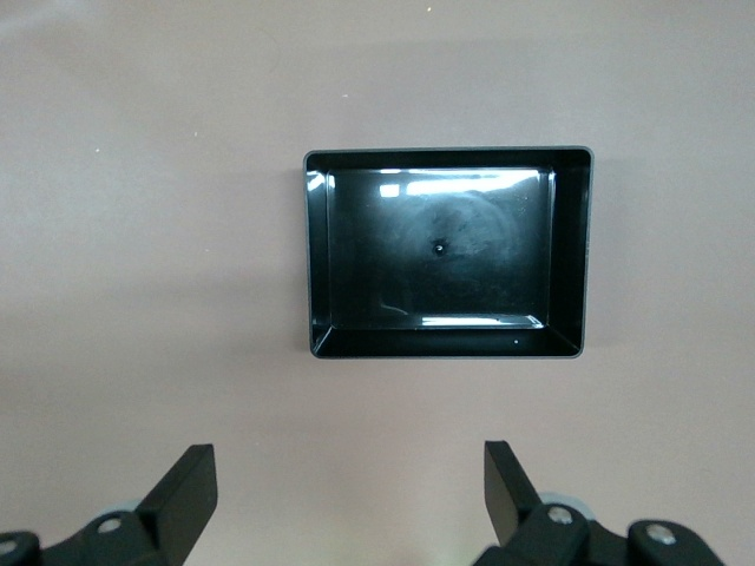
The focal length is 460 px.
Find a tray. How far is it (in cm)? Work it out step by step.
Location: (320, 261)
Edges: (308, 253), (588, 251)
Size in pixels = sqrt((588 - 308)^2 + (253 - 251)^2) = 280 px
True size ≈ 33.9 cm
Distance = focal length * true size / size in pixels = 460 * 33.9 / 280 = 55.7 cm
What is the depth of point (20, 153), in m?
0.62
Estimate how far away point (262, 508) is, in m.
0.69
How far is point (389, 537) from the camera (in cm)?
68.5
